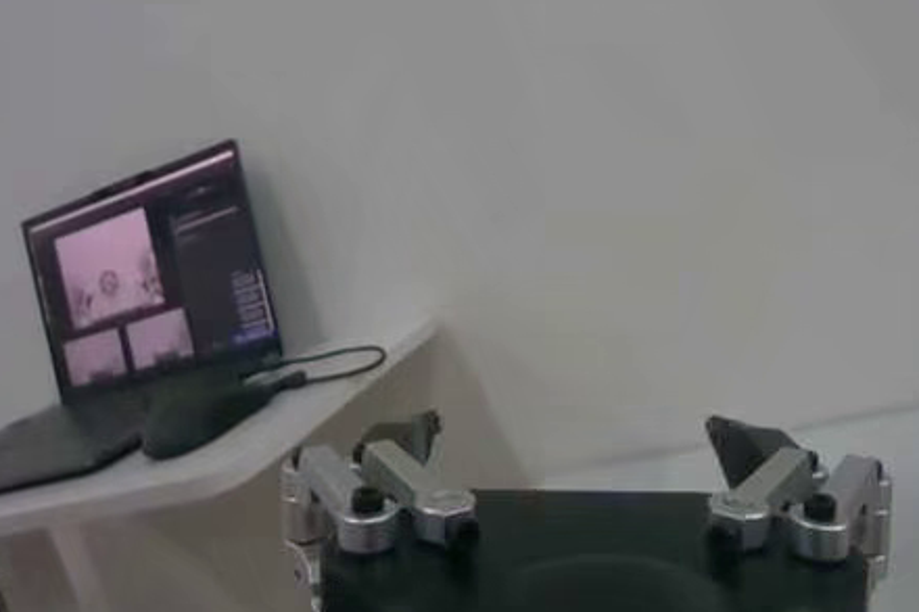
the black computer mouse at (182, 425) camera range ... 0.532 m
